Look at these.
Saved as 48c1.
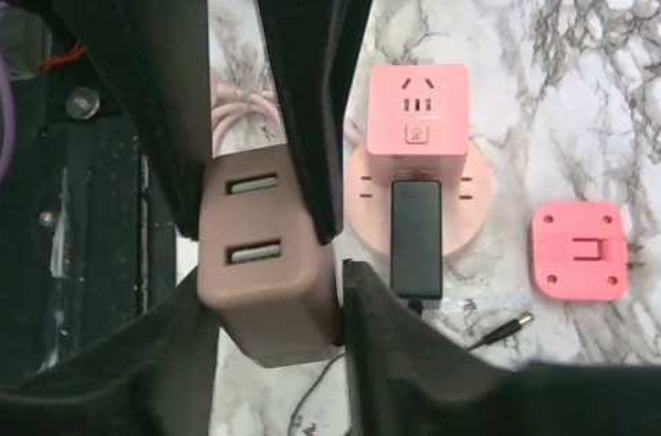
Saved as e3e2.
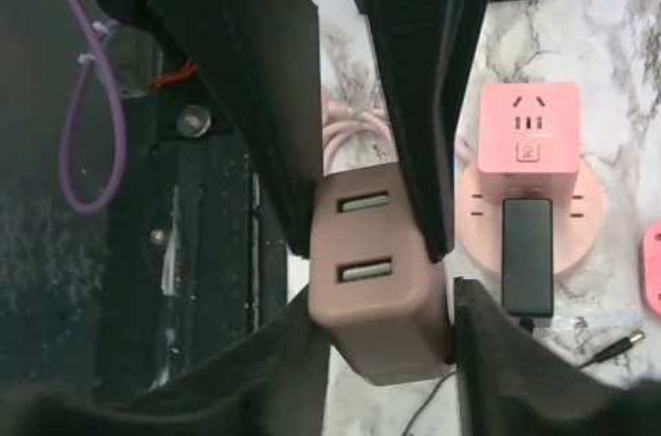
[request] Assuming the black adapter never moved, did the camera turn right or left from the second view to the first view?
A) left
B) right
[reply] B
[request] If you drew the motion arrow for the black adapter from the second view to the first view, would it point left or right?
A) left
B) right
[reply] A
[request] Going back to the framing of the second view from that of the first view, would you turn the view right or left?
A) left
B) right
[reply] A
